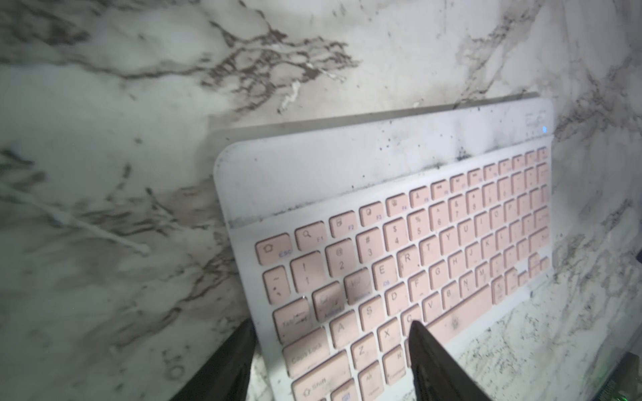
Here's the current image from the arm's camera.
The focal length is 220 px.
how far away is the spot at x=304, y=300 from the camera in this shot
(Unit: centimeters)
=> 9.5 cm
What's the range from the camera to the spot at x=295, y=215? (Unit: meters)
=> 0.091 m
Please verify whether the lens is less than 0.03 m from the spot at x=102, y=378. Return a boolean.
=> false
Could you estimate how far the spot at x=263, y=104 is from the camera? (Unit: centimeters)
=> 8.7 cm
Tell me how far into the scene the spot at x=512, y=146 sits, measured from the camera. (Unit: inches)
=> 6.0 in
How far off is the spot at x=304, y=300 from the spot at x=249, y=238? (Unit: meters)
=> 0.035 m
